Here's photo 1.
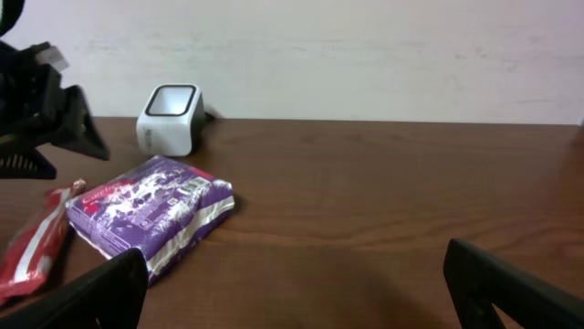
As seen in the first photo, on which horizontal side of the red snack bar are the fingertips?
right
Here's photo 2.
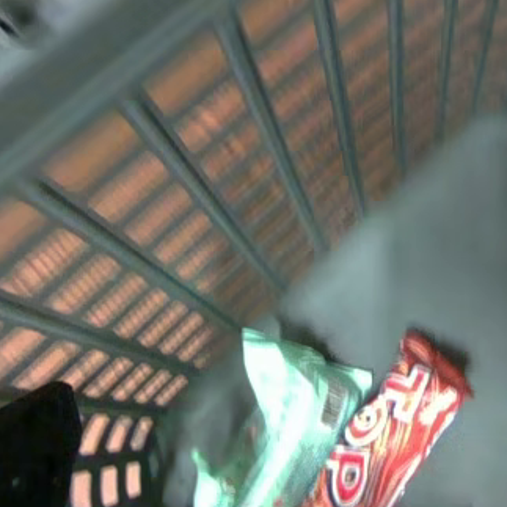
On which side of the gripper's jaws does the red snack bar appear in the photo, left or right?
right
